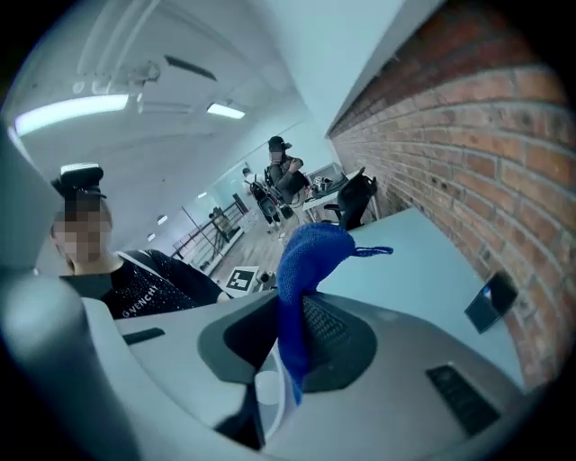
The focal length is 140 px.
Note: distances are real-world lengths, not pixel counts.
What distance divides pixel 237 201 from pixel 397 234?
510.7 centimetres

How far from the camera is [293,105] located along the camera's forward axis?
3112 millimetres

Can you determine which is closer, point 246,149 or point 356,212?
point 356,212

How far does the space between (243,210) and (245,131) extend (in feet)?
9.140

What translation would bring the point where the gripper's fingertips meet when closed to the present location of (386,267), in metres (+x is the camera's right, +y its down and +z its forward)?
(0.405, 0.120, 0.369)

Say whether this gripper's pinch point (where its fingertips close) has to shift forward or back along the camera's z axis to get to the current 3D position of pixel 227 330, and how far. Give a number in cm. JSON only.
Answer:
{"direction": "back", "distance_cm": 5.5}

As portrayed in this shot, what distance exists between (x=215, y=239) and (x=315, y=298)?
534.9 cm

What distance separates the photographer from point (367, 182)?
2.389 feet

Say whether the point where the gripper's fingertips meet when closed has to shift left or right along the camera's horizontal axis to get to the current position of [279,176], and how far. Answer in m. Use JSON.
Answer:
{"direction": "left", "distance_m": 0.112}

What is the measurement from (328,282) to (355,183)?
0.549 meters

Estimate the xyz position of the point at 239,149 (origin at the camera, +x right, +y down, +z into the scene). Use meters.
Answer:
(-1.617, -2.501, 3.941)

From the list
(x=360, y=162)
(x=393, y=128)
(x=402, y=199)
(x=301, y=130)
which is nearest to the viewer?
(x=393, y=128)

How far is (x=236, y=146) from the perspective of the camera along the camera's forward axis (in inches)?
152.72

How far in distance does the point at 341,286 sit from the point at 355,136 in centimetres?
139.4

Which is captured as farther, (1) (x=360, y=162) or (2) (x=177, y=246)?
(2) (x=177, y=246)

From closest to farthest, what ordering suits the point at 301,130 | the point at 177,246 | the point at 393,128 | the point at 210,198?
the point at 393,128 → the point at 301,130 → the point at 177,246 → the point at 210,198

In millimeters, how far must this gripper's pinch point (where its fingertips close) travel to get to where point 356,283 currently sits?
523

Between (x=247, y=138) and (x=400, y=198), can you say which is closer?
(x=400, y=198)

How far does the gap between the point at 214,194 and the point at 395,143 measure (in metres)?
5.516

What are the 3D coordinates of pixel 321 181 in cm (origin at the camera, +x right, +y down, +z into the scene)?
(37.9, -52.2, 153.3)

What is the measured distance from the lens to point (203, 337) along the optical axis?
0.043 meters

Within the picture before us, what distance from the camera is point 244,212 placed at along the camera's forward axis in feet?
16.992

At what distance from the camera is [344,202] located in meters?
0.728

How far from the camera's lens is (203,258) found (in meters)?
4.255

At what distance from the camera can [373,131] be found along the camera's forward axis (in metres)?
0.744

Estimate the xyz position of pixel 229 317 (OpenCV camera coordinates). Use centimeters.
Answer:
(-3.2, 4.9, 6.1)

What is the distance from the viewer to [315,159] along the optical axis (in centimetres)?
383.9
